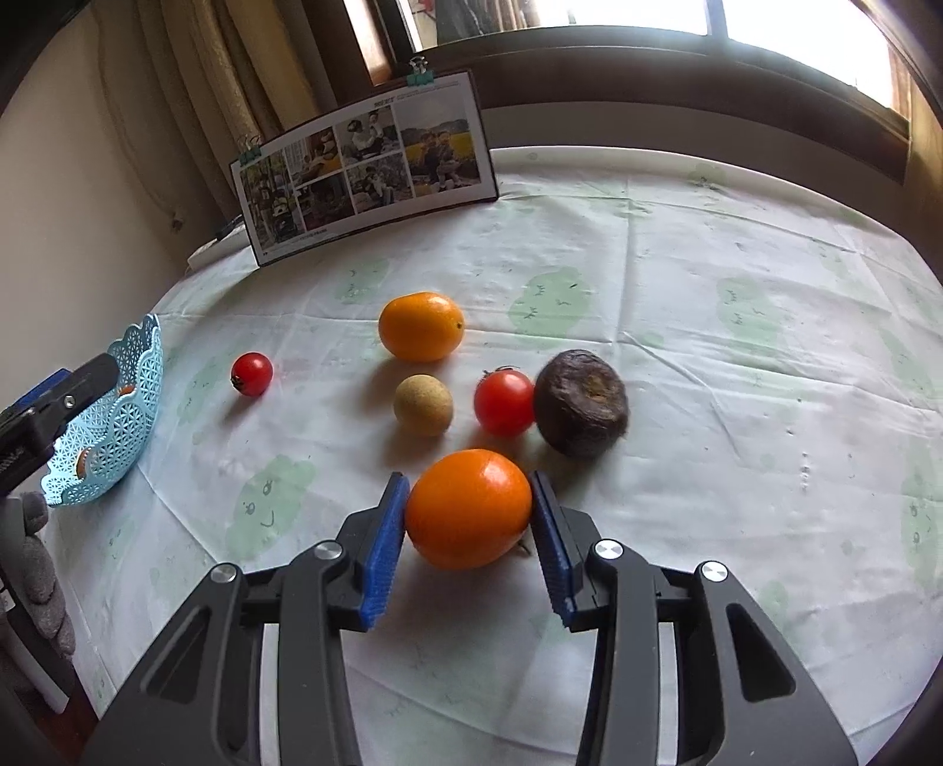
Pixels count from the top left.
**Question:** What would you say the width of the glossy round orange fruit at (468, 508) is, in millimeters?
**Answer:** Approximately 40mm.

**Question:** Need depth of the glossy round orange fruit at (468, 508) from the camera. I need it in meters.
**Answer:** Approximately 0.097m.

